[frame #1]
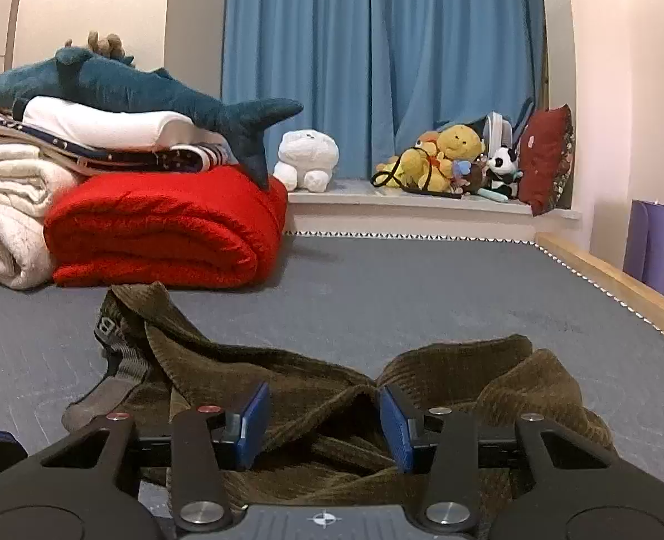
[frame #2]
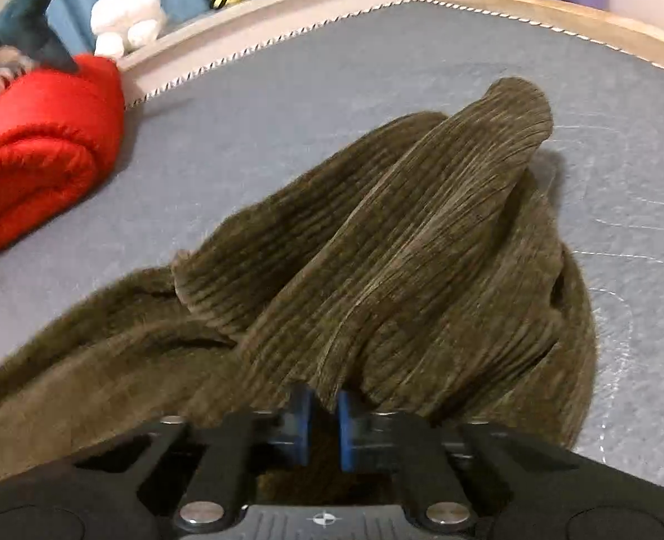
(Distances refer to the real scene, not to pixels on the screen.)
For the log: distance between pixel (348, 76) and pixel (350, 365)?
~57.9 centimeters.
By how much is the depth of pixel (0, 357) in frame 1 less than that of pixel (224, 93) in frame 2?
21.5 centimeters.
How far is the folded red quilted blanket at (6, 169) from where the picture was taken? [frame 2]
~51.6 centimeters.
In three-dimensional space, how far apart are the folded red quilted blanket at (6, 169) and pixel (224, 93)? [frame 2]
~44.5 centimeters.
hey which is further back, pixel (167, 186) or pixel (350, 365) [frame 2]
Pixel (167, 186).
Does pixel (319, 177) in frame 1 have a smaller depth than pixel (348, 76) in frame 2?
No.
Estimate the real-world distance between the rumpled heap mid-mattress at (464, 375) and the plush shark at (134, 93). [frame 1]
~109.2 centimeters.
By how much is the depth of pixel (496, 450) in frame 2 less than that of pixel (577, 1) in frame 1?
100.9 centimeters.
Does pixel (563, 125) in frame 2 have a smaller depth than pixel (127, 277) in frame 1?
Yes.
